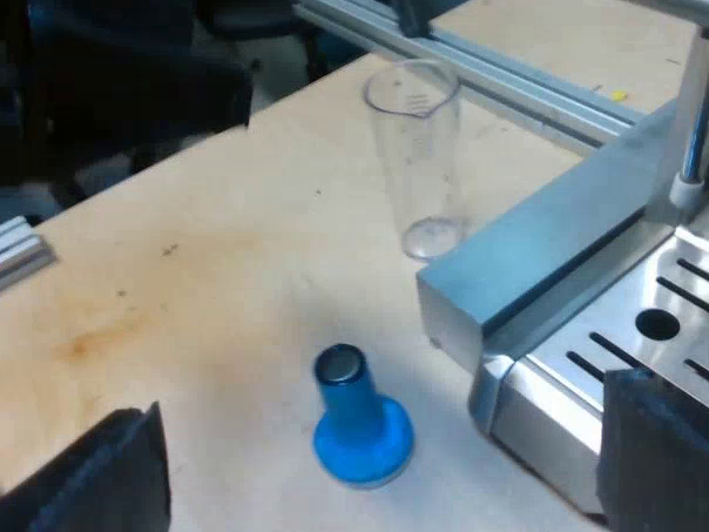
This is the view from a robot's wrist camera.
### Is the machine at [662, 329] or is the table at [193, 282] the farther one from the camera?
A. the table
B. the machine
A. the table

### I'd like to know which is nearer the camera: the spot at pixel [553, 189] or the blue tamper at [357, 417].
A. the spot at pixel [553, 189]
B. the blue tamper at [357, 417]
B. the blue tamper at [357, 417]

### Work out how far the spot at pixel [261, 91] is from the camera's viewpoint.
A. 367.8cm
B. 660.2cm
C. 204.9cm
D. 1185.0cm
C. 204.9cm

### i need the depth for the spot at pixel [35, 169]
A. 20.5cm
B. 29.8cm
A. 20.5cm

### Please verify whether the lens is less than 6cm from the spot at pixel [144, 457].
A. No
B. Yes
A. No

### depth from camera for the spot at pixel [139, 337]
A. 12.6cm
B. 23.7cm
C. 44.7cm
C. 44.7cm

